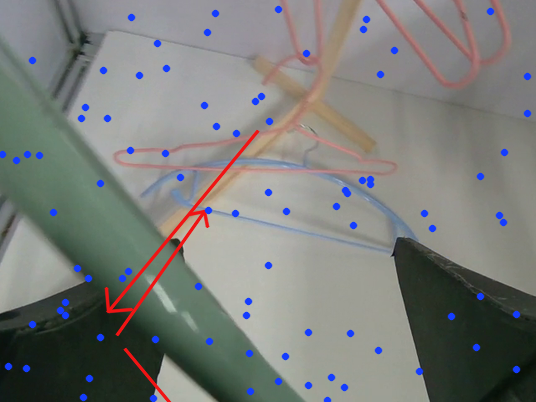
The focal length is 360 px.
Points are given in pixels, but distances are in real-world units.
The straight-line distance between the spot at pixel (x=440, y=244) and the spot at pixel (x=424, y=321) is 515 mm.
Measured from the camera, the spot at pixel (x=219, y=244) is 518 mm away.
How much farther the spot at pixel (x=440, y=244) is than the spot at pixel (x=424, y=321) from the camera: 458 mm.
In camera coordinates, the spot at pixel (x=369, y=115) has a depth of 677 mm.
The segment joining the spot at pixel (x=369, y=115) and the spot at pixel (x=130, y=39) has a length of 462 mm.
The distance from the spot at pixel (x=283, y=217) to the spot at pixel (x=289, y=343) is 181 mm.
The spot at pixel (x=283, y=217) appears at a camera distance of 553 mm.
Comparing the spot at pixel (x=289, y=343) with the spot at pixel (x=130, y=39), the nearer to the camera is the spot at pixel (x=289, y=343).
